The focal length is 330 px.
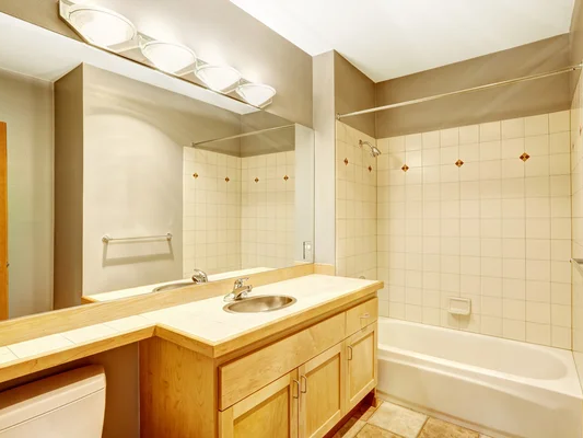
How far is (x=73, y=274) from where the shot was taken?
1.35 m

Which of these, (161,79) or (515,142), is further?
(515,142)

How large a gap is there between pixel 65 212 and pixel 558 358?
2.94 metres

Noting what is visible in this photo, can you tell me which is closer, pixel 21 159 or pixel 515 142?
pixel 21 159

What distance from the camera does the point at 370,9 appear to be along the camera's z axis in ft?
6.68

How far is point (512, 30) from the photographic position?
222cm

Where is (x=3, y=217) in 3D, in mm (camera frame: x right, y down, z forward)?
(-985, -6, 1164)

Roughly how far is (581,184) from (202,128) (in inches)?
83.2

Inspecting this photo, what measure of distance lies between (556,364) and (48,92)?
3.14 meters

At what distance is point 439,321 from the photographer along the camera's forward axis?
276 centimetres

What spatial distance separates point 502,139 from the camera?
2477mm

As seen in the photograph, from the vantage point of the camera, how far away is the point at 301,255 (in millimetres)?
2524

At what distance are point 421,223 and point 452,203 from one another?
303 mm

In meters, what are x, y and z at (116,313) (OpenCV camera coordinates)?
(-0.74, 0.40, 1.43)

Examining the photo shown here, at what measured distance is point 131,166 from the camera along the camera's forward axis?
1.54 meters

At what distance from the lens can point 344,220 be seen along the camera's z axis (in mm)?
2607

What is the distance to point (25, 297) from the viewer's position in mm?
1220

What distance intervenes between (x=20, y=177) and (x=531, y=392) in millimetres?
2592

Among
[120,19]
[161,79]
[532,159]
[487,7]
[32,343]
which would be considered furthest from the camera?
[532,159]

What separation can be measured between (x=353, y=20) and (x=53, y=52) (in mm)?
1699

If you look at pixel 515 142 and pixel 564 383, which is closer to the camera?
pixel 564 383

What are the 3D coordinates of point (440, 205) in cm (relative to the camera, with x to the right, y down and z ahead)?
(125, -12, 276)

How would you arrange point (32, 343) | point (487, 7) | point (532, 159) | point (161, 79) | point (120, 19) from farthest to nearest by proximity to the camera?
point (532, 159)
point (487, 7)
point (161, 79)
point (120, 19)
point (32, 343)
